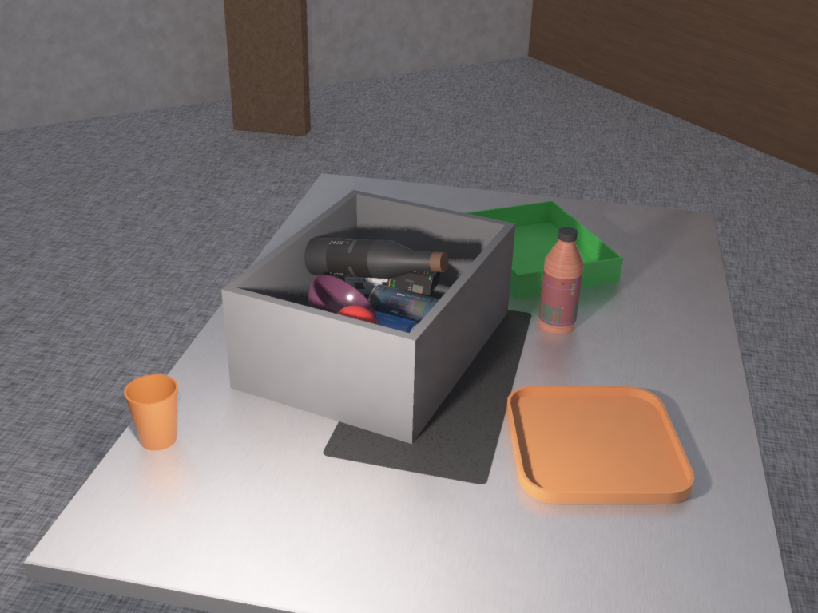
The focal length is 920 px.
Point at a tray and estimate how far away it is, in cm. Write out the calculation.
Pixel: (597, 446)
Opposite edges: (513, 444), (681, 444)
Size in the image = 681 - 513 = 168 px
Physical size ≈ 23.4 cm
Distance = focal length × physical size / size in the image = 920 × 23.4 / 168 = 128.1 cm
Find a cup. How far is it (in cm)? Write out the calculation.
Pixel: (156, 415)
Opposite edges: (150, 374), (150, 449)
Size in the image = 449 - 374 = 75 px
Physical size ≈ 10.2 cm
Distance = focal length × physical size / size in the image = 920 × 10.2 / 75 = 125.1 cm
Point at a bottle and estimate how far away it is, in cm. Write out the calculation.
Pixel: (368, 259)
Opposite edges: (375, 278), (377, 240)
Size in the image = √((377 - 375)² + (278 - 240)²) = 38 px
Physical size ≈ 5.9 cm
Distance = focal length × physical size / size in the image = 920 × 5.9 / 38 = 142.8 cm
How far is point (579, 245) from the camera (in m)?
1.802
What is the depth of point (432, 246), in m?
1.573
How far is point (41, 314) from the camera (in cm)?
283.3
